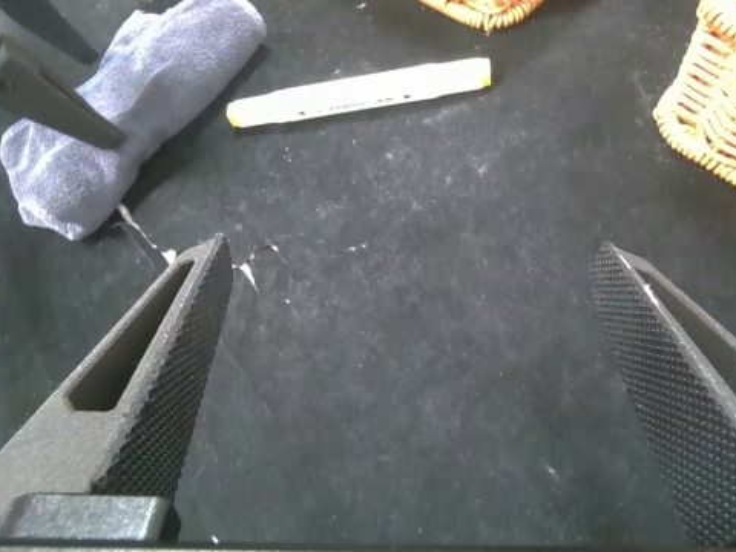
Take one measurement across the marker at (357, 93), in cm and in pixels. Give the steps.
Physical span ~ 15.4 cm
Edge pixels: (227, 116), (490, 71)
Apparent span = sqrt((490 - 227)**2 + (116 - 71)**2) = 267 px
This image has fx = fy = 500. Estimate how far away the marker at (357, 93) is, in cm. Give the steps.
Distance = focal length * physical span / apparent span = 500 * 15.4 / 267 = 28.8 cm
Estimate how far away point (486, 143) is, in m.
0.256
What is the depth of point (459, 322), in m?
0.221
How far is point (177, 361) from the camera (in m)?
0.095
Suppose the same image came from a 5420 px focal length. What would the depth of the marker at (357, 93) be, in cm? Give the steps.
Distance = focal length * physical span / apparent span = 5420 * 15.4 / 267 = 312.6 cm
